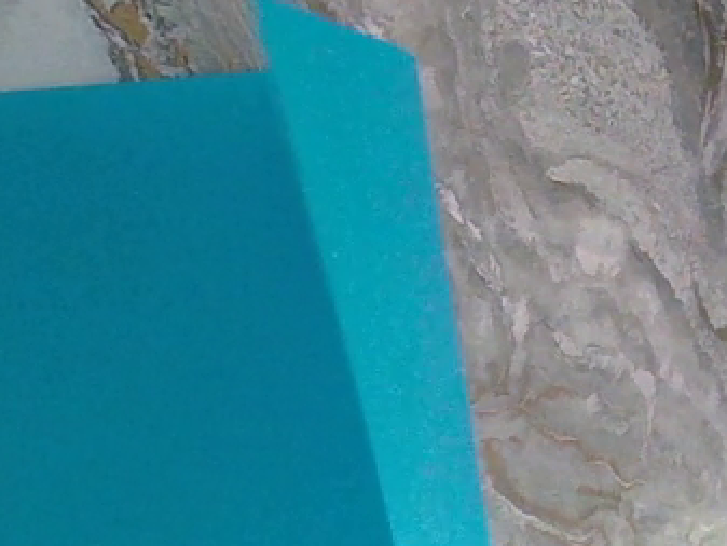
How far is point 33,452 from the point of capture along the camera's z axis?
98mm

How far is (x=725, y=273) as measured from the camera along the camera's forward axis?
0.833 ft

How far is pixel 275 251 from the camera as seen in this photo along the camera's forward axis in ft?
0.364

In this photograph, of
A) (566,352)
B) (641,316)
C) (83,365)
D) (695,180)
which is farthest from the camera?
(695,180)

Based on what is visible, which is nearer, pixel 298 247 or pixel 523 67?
pixel 298 247

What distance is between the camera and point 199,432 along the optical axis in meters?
0.107

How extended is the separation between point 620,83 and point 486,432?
3.75 inches

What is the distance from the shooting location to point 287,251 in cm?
11.2

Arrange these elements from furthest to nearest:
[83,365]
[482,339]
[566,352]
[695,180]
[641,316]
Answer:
1. [695,180]
2. [641,316]
3. [566,352]
4. [482,339]
5. [83,365]

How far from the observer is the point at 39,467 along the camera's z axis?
0.098m

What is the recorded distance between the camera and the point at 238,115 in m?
0.109

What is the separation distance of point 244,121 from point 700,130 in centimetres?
17.3

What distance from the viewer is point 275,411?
0.111 metres

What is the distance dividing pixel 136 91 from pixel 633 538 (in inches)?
6.75

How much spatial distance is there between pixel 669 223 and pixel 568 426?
71 mm

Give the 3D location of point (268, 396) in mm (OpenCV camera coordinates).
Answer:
(-12, 16, 111)

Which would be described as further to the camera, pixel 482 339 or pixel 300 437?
pixel 482 339

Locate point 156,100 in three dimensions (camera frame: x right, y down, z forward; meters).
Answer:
(-0.024, -0.020, 0.105)

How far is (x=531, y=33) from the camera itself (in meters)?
0.180

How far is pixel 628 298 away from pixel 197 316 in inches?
5.31

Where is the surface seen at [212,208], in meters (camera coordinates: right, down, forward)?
(-0.018, -0.008, 0.108)

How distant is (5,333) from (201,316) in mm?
22

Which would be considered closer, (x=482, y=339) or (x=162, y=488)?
(x=162, y=488)
